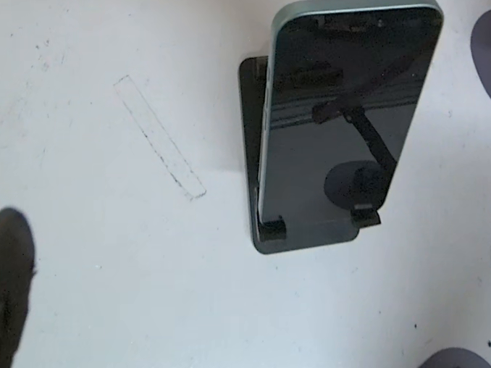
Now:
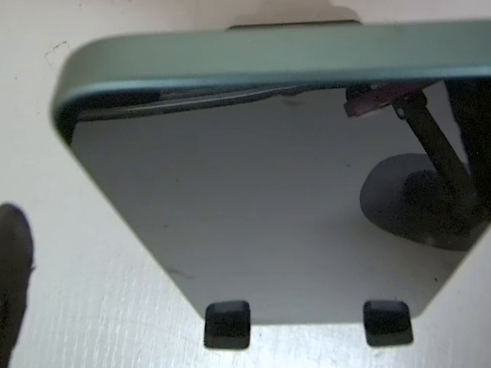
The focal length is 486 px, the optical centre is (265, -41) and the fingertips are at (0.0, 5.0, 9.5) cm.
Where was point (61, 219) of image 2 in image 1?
[130, 204]
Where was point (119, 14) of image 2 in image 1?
[167, 55]
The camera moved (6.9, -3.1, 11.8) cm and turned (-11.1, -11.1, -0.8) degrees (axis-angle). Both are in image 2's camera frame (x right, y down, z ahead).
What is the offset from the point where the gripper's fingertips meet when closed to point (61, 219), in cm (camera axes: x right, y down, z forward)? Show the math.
Same point in image 1: (130, 204)
Lens distortion: small
With the camera's turn undone = (130, 204) rotated by (11.1, 11.1, 0.8) degrees = (231, 88)
Parallax in x = 231 − 61 = 170 px
Pixels from centre = 231 − 265 = -34 px
Depth = (focal length × move right − pixels from centre × move ahead) ÷ parallax = (486 × 6.9 − (-34) × 11.8) ÷ 170 = (3353.4 − (-401.2)) ÷ 170 = 3754.6 ÷ 170 = 22.1 cm
Right of the camera ≈ -9.3 cm
Down from the camera ≈ 11.1 cm
Offset = (right, down, depth) − fingertips = (-9.3, 11.1, 22.1) − (0.0, 5.0, 9.5) = (-9.3, 6.1, 12.6) cm
Between the fingers? no
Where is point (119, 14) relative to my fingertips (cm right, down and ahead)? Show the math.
Same point in image 1: (167, 55)
Lens distortion: small
With the camera's turn undone = (167, 55) rotated by (11.1, 11.1, 0.8) degrees = (263, -42)
Parallax in x = 263 − 119 = 144 px
Pixels from centre = 263 − 265 = -2 px
Depth = (focal length × move right − pixels from centre × move ahead) ÷ parallax = (486 × 6.9 − (-2) × 11.8) ÷ 144 = (3353.4 − (-23.6)) ÷ 144 = 3377 ÷ 144 = 23.5 cm
Right of the camera ≈ -7.0 cm
Down from the camera ≈ 2.5 cm
Offset = (right, down, depth) − fingertips = (-7.0, 2.5, 23.5) − (0.0, 5.0, 9.5) = (-7.0, -2.5, 14.0) cm
Between the fingers? no
